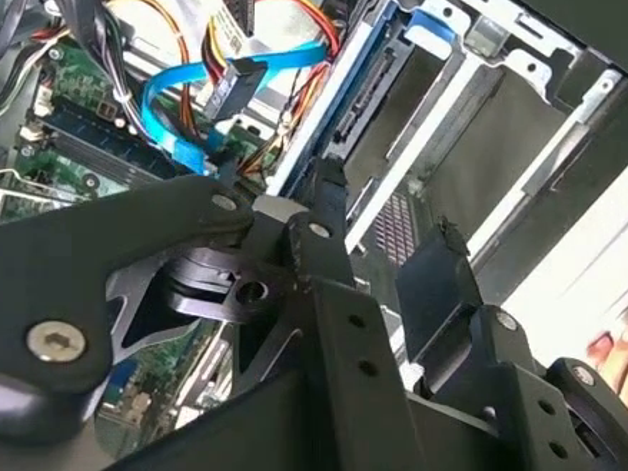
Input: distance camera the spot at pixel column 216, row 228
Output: ~10.2 cm
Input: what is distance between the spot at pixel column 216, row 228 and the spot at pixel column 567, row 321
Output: ~41.3 cm
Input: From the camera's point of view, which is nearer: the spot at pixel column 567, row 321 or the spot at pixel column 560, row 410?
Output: the spot at pixel column 560, row 410
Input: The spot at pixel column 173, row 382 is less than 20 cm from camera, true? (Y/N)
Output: N
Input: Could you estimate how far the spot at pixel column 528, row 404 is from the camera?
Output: ~8.8 cm
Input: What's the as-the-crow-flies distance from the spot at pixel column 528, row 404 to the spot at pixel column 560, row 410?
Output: ~0.7 cm
